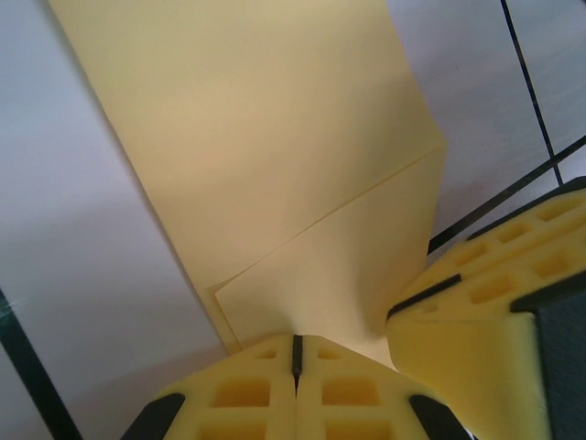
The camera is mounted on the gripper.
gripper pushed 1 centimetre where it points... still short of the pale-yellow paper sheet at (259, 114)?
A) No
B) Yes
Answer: B) Yes
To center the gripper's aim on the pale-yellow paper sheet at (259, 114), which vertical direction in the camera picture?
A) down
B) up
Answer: B) up
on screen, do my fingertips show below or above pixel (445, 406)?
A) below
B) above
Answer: B) above
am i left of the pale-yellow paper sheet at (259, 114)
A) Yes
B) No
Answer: B) No
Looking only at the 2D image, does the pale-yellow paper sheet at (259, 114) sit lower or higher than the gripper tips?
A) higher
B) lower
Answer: A) higher
